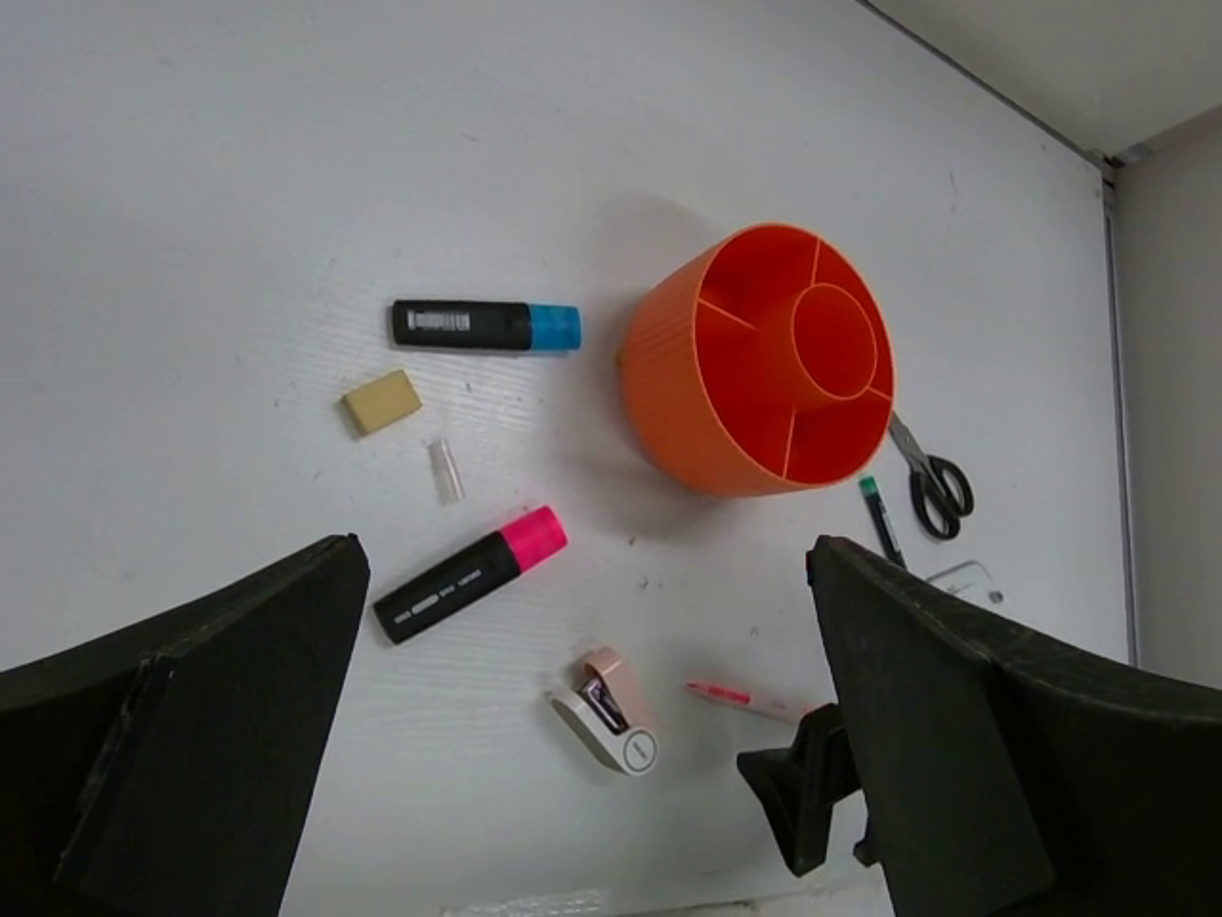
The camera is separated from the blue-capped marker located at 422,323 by 383 mm.
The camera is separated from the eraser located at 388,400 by 370 mm.
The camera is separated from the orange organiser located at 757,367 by 392 mm.
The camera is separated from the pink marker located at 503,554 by 384 mm.
